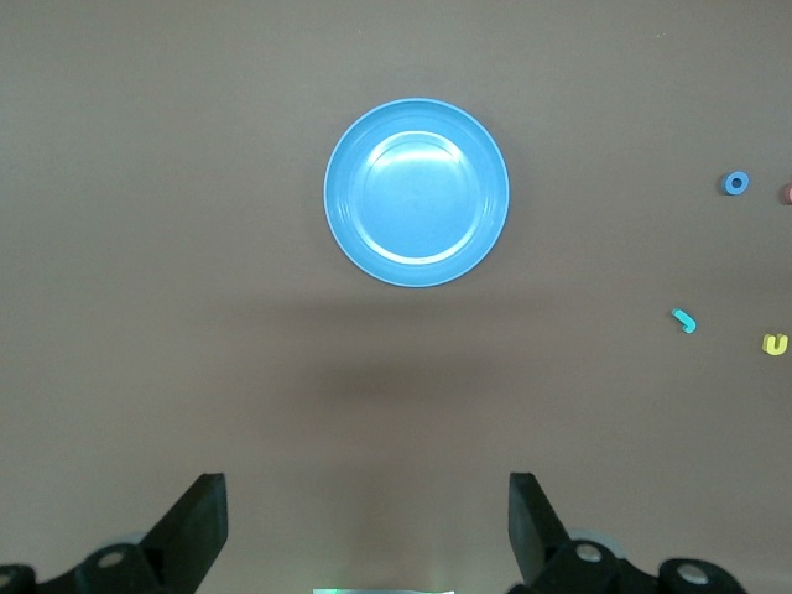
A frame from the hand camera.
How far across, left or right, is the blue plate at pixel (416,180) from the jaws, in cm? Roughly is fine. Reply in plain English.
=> The TCP must translate sideways to align with the blue plate, by 3 cm right.
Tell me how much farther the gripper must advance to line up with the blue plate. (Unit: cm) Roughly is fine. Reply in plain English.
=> The axial distance from the jaws to the blue plate is 38 cm.
